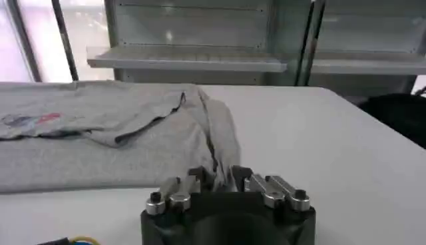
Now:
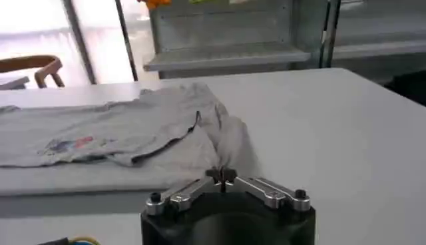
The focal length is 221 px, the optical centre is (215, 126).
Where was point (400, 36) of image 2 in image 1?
[377, 55]
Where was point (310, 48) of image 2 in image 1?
[287, 59]
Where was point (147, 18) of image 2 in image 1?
[101, 3]
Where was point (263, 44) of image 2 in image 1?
[236, 49]
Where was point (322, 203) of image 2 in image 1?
out of view
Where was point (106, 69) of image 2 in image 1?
[54, 59]
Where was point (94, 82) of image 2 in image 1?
[38, 73]
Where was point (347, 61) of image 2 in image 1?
[323, 76]
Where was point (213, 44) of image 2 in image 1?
[181, 43]
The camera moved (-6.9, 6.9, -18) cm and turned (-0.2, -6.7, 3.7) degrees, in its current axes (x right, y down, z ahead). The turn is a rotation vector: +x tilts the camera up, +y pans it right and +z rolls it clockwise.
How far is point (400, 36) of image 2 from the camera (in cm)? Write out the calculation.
Match in image 1: (377, 55)
Lens distortion: small
With the camera's turn undone = (377, 55) rotated by (0.2, 6.7, -3.7) degrees = (415, 35)
Disparity in x = 415 − 400 = 15 px
Pixels from centre = 415 − 215 = 200 px
Depth = (focal length × move right − pixels from centre × move ahead) ÷ disparity = (221 × (-6.9) − 200 × (-18)) ÷ 15 = (-1524.9 − (-3600)) ÷ 15 = 2075.1 ÷ 15 = 138.3 cm
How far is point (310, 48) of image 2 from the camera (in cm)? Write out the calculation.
Match in image 1: (287, 59)
Lens distortion: small
With the camera's turn undone = (287, 59) rotated by (0.2, 6.7, -3.7) degrees = (312, 49)
Disparity in x = 312 − 310 = 2 px, too small to triangulate
Depth by eye ≈ 118.7 cm
